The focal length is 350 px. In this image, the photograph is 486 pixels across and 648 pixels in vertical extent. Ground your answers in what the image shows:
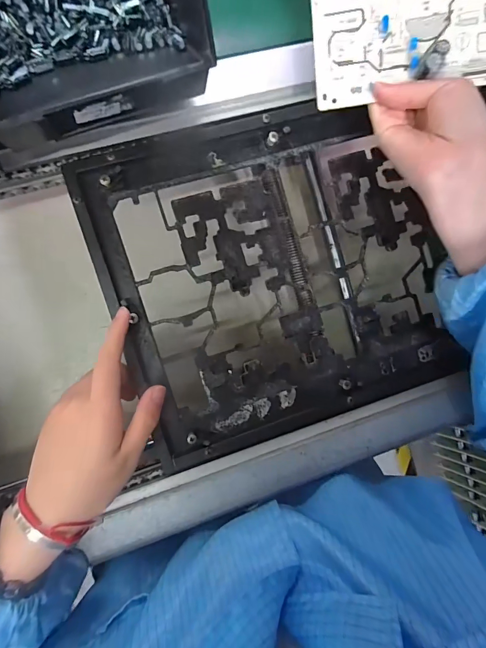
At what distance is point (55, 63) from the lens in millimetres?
245

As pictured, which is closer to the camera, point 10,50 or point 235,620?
point 235,620

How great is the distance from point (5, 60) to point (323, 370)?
12.76 inches

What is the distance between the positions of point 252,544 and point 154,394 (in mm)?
135

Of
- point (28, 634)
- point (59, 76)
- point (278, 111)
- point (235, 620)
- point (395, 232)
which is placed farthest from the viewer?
point (395, 232)

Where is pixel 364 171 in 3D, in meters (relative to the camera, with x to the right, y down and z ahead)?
(0.110, -0.138, 0.319)

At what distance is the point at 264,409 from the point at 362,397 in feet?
0.29

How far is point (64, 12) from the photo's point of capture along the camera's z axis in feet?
0.84

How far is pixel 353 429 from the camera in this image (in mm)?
311

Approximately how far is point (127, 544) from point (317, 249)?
1.149 feet

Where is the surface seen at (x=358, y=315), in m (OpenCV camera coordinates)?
(0.105, -0.007, 0.321)

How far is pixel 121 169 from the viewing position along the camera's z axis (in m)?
0.28

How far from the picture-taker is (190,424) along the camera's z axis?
30.0 cm

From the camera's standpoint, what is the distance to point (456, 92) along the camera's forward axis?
230 millimetres

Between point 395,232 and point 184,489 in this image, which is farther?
point 395,232

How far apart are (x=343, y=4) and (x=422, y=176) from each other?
0.14 meters

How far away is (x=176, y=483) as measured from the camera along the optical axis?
292 millimetres

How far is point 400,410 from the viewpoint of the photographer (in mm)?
320

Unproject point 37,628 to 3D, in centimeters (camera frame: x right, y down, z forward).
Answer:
(-13.1, 19.4, 22.4)

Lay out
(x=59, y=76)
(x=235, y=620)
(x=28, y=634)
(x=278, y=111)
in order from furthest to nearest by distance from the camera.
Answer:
1. (x=278, y=111)
2. (x=59, y=76)
3. (x=28, y=634)
4. (x=235, y=620)

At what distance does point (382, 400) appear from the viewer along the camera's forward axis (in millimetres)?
320

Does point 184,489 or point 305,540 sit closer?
point 305,540

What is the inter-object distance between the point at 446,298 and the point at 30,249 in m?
0.39
